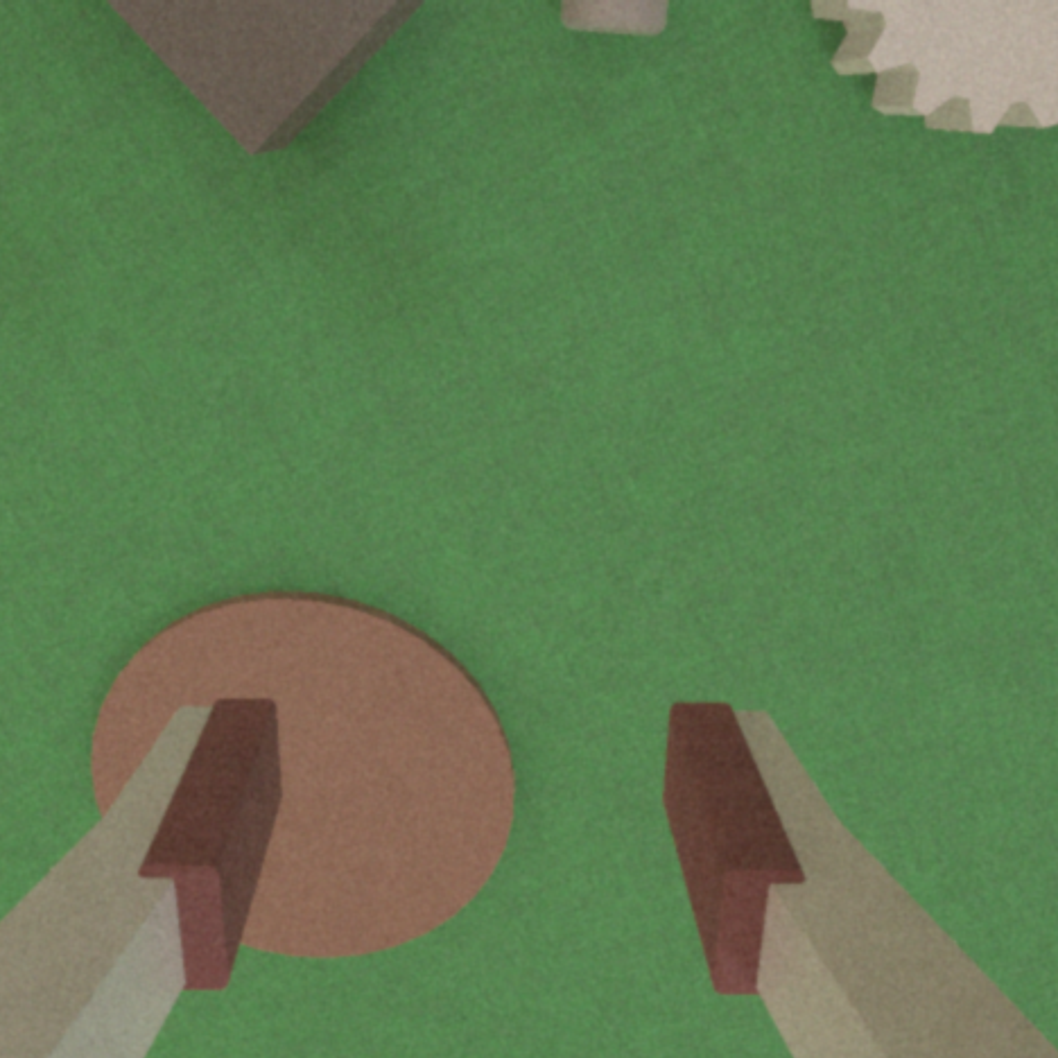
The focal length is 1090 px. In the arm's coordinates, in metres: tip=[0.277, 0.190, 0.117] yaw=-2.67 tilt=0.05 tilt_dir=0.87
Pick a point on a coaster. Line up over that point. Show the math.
Coaster: at (351, 762)
Spot straight below the gripper: (495, 505)
Error right in the picture ≈ -0.031 m
Error up in the picture ≈ -0.058 m
Picture right, in the arm's axes = (cos(yaw), sin(yaw)) = (cos(-2.67), sin(-2.67)) = (-0.891, -0.454)
Picture up, in the arm's axes = (-sin(yaw), cos(yaw)) = (0.454, -0.891)
Move = error right · picture right + error up · picture up = -0.031 · (-0.891, -0.454) + (-0.058) · (0.454, -0.891) = (0.001, 0.066) m
Target = tip + move = (0.277, 0.190) + (0.001, 0.066) = (0.278, 0.256) m
Length of the move = √(0.001² + 0.066²) = 0.066 m
Lined up before moving (within 0.02 m)? 0.066 ≥ 0.02, so no
